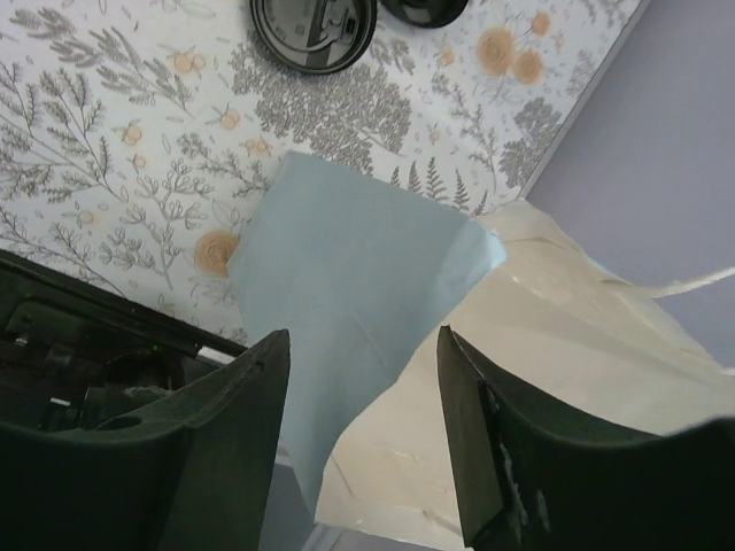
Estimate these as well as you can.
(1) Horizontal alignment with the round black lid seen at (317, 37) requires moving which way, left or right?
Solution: left
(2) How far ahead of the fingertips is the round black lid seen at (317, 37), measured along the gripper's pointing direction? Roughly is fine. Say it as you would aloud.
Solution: twenty-eight centimetres
